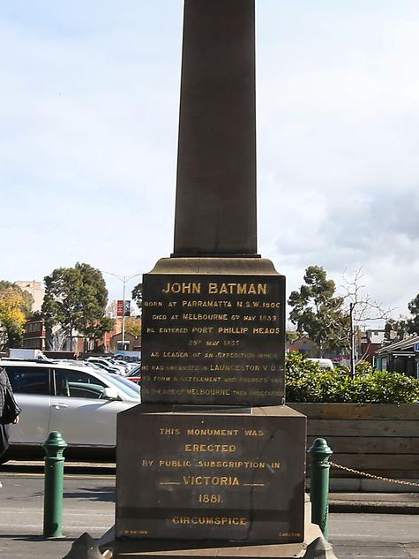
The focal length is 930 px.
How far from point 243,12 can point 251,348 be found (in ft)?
8.74

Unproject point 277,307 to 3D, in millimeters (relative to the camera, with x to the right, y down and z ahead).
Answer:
(478, 198, 6512)

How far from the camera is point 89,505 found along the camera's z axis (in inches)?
473

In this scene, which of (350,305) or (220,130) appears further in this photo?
(350,305)

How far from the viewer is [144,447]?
6.08 meters

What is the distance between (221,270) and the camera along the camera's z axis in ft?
21.8

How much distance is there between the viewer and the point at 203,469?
605cm

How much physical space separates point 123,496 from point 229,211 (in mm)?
2240

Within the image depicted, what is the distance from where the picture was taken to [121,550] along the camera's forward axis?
19.2 feet

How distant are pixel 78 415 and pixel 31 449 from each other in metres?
1.19

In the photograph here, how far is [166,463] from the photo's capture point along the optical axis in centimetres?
607

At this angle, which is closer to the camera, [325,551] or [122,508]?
[325,551]

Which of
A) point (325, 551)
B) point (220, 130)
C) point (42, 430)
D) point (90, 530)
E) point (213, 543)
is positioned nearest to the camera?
point (325, 551)

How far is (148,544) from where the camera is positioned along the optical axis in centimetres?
596

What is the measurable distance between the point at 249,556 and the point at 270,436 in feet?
2.54

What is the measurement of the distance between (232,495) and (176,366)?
3.19ft

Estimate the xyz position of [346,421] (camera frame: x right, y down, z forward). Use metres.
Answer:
(2.00, 2.08, 13.51)

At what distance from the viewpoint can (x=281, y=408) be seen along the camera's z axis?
20.8 feet

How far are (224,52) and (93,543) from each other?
13.0ft

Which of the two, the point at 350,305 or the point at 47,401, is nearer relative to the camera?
the point at 47,401

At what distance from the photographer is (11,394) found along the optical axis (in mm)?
13097

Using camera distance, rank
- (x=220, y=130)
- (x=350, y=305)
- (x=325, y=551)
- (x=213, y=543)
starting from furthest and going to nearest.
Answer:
(x=350, y=305) > (x=220, y=130) > (x=213, y=543) > (x=325, y=551)

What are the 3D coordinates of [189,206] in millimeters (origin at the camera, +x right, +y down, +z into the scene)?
(-152, -549, 6968)
